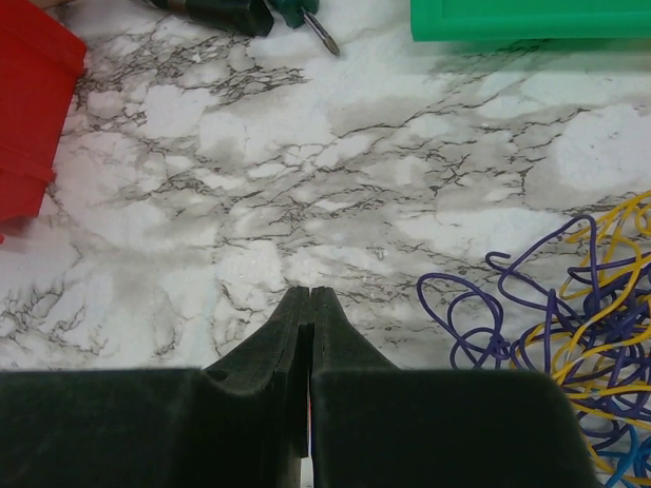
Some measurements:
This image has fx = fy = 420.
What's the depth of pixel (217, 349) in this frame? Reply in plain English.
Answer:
Depth: 23.2 cm.
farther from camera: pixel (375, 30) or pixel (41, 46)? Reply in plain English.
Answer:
Pixel (41, 46) is deeper.
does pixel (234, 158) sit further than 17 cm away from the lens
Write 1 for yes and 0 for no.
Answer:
1
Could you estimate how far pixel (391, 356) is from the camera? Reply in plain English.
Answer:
I'd estimate 19.8 cm.
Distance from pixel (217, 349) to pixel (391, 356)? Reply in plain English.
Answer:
That's roughly 9.8 cm.
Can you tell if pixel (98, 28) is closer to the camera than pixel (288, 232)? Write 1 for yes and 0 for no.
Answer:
0
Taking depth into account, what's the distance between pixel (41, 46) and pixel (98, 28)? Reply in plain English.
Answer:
My estimate is 5.7 cm.
